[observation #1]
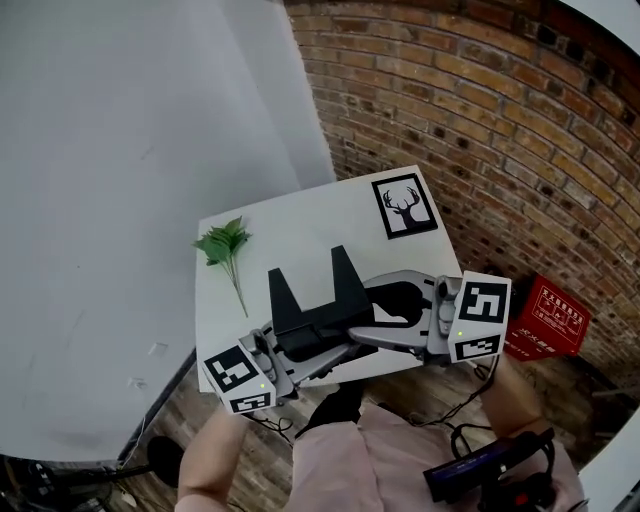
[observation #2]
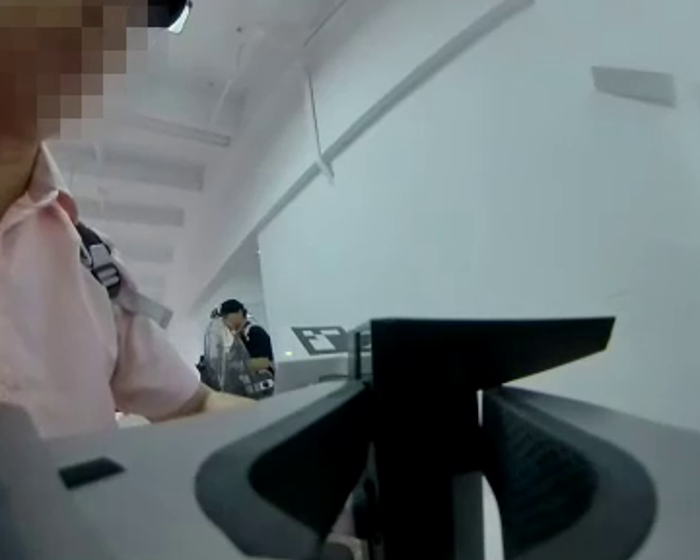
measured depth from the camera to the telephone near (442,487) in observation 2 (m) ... 0.10
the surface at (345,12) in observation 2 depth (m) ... 1.41
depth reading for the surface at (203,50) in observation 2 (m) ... 1.93
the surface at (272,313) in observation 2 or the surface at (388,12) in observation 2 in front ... surface at (388,12) in observation 2
